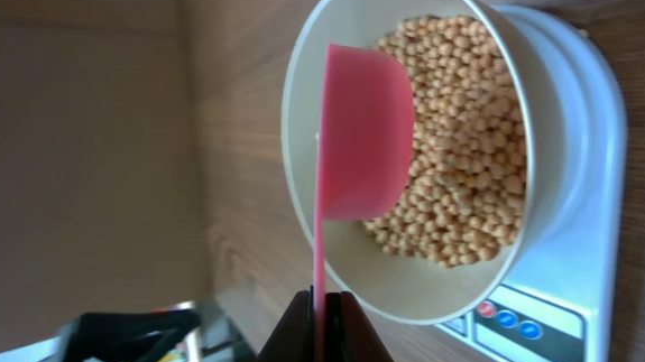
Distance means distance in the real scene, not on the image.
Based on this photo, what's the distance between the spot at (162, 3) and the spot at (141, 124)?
272 millimeters.

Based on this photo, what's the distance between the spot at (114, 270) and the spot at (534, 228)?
926 millimeters.

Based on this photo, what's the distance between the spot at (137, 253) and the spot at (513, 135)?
895 millimeters.

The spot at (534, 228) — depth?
134 millimeters.

